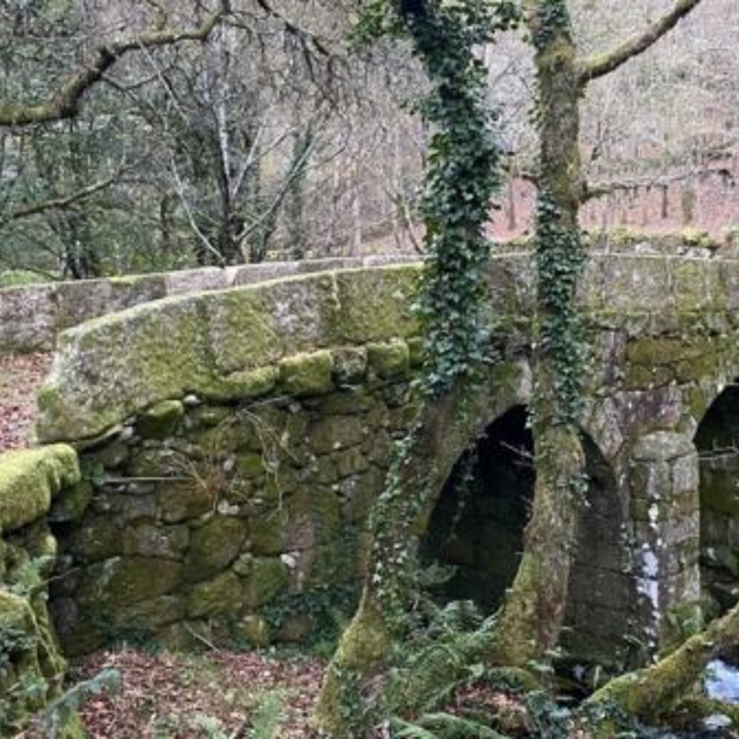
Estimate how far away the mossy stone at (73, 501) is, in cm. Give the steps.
Edge pixels: (86, 480), (58, 523)
True size ≈ 23.4 cm
Apparent size = √((86 − 58)² + (523 − 480)²) = 51 px
Focal length ≈ 940 px
Depth = focal length × true size ÷ apparent size = 940 × 23.4 ÷ 51 = 431.3 cm
